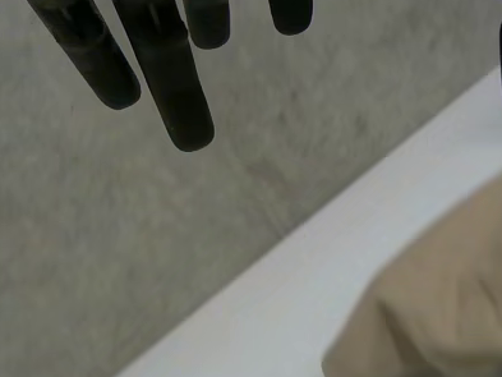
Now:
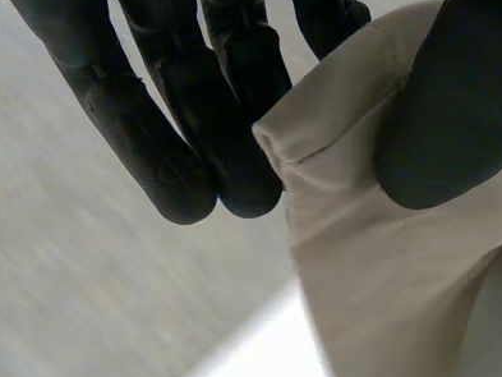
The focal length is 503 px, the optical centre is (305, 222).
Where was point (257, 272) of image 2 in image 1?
[183, 283]
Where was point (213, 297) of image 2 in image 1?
[143, 303]
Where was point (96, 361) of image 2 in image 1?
[29, 357]
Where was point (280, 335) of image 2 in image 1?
[200, 339]
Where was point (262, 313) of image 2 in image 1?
[185, 320]
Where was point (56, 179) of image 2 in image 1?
[5, 191]
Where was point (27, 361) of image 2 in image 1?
out of view
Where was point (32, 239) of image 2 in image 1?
out of view
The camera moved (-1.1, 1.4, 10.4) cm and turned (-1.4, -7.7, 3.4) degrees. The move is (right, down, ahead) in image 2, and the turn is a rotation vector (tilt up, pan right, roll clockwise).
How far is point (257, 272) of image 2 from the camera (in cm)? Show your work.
Match in image 1: (183, 283)
Lens distortion: small
Without the rotation = (183, 283) rotated by (1.4, 7.7, -3.4) degrees = (256, 274)
Disparity in y = 274 - 272 = 2 px, too small to triangulate
Estimated depth ≈ 63.5 cm
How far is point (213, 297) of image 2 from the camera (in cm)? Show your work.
Match in image 1: (143, 303)
Lens distortion: small
Without the rotation = (143, 303) rotated by (1.4, 7.7, -3.4) degrees = (220, 295)
Disparity in x = 220 - 213 = 7 px, too small to triangulate
Estimated depth ≈ 62.1 cm
